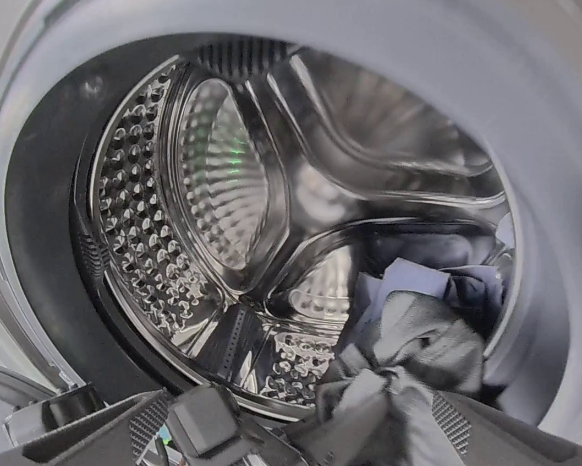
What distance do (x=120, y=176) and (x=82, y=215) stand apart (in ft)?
0.663

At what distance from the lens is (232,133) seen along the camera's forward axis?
1.268ft

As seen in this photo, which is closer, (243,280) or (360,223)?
(360,223)

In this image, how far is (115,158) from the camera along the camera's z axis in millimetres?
333

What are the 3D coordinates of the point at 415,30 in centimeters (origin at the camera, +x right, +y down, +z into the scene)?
(2.1, -3.5, 4.1)

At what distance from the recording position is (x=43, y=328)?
0.152 metres

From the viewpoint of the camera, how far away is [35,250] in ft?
0.451

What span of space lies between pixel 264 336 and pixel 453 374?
13.97 inches

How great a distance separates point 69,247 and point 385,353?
9.32 inches

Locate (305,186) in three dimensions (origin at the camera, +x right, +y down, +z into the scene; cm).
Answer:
(1.8, -5.9, 35.7)

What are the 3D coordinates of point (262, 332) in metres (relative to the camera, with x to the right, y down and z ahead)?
(-0.049, 0.171, 0.472)

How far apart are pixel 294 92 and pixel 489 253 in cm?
33.2

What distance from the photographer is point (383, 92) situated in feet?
1.017

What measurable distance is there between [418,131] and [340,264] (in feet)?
0.710

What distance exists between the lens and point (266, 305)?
496 mm

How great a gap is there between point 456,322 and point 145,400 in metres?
0.195

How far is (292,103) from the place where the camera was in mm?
324

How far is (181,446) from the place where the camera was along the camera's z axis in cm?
11.6

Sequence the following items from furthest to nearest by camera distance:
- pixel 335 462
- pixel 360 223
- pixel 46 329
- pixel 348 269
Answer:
pixel 348 269 → pixel 360 223 → pixel 46 329 → pixel 335 462

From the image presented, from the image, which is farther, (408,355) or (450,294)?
(450,294)

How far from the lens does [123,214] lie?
1.199ft

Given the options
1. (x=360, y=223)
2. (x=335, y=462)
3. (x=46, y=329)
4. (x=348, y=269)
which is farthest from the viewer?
(x=348, y=269)
